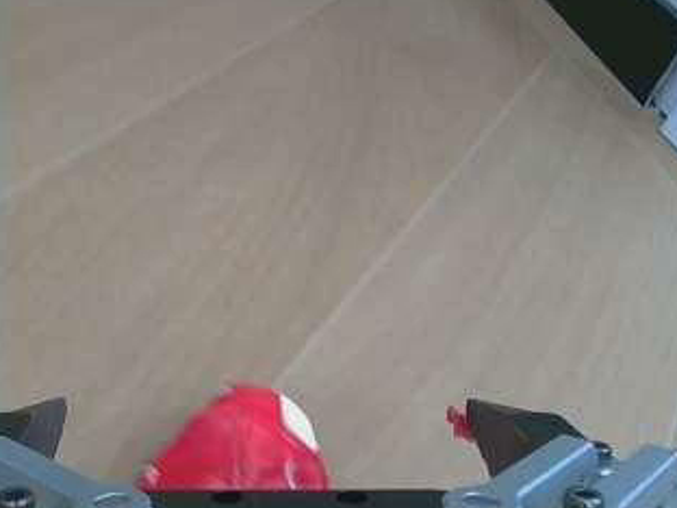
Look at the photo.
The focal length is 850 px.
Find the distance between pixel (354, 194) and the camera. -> about 0.431 m
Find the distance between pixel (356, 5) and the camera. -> about 0.592 m
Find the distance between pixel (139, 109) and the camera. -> about 0.424 m
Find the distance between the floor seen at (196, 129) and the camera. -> about 0.427 m
